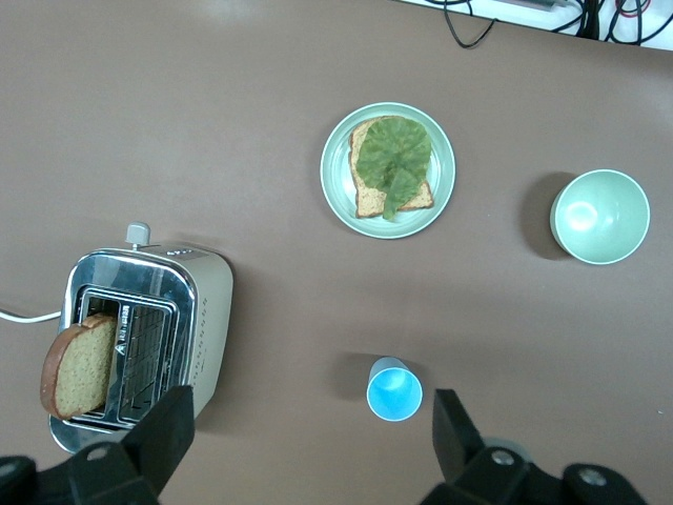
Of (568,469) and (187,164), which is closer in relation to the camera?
(568,469)

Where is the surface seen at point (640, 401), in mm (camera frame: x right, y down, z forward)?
(484, 232, 649)

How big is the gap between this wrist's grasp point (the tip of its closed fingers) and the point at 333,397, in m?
0.514

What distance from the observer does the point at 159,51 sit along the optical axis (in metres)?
0.616

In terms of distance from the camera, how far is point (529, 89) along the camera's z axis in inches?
24.40

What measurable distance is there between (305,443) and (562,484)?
2.027ft

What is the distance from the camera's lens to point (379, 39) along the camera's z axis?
615 millimetres

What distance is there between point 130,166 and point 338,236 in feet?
1.112

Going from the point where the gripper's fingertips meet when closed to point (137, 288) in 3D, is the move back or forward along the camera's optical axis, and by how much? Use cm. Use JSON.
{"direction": "forward", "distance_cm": 29.3}

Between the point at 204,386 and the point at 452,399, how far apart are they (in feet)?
1.609

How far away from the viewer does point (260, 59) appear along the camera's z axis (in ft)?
2.025

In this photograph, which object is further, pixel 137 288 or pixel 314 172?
pixel 314 172

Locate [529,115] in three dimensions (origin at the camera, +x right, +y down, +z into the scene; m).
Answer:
(0.291, -0.218, 0.622)

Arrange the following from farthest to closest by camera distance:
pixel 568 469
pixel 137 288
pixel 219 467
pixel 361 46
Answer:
pixel 219 467, pixel 361 46, pixel 137 288, pixel 568 469

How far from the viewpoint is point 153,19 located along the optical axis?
0.613 metres

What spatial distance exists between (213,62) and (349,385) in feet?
1.784

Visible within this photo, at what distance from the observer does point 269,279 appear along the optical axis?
2.098 feet

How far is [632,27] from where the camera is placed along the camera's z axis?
0.617m

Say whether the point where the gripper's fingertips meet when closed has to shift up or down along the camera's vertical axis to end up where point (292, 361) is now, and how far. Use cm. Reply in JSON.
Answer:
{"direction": "down", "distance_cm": 10.4}

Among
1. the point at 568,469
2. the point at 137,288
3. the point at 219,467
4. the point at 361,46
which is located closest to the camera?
the point at 568,469

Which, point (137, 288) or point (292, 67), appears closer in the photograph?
point (137, 288)

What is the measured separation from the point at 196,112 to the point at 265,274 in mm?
271

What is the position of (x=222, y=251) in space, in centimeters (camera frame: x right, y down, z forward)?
(-18.3, -0.8, 63.7)

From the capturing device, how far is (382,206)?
60.9 centimetres

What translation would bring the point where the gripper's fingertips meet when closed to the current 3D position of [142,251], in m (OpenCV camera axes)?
(-0.223, -0.068, 0.316)

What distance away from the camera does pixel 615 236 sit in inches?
23.75

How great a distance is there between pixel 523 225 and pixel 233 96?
1.604ft
